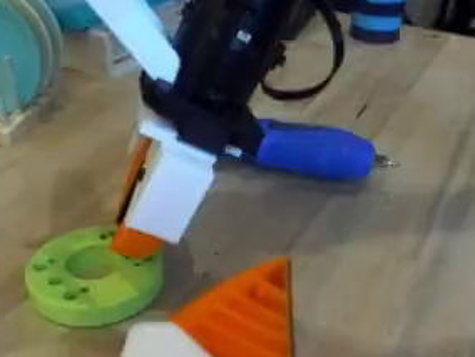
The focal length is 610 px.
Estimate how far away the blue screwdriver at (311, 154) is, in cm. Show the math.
Physical size: about 4.4 cm
Endpoints: (309, 175), (316, 125)
Apparent size = sqrt((316 - 309)^2 + (175 - 125)^2) = 50 px
Depth = focal length * physical size / apparent size = 610 * 4.4 / 50 = 53.7 cm
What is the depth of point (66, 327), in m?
0.391
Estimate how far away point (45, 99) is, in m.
0.626
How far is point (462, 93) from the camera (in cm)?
74.9
